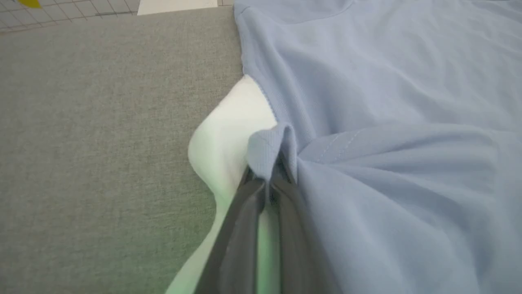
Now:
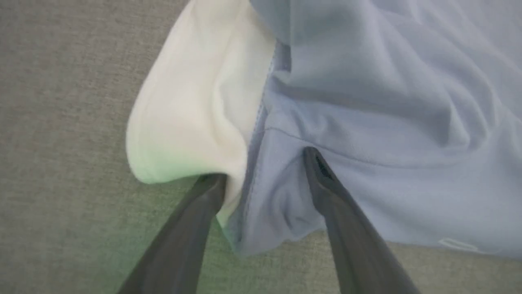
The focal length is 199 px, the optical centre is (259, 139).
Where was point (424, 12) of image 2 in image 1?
[456, 248]
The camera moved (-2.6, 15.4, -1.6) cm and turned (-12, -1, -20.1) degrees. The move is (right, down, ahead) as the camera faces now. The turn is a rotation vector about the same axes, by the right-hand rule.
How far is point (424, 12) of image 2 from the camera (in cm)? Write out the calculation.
Same point in image 1: (456, 248)
Lens distortion: too large to triangulate
Depth by eye ≈ 12.7 cm
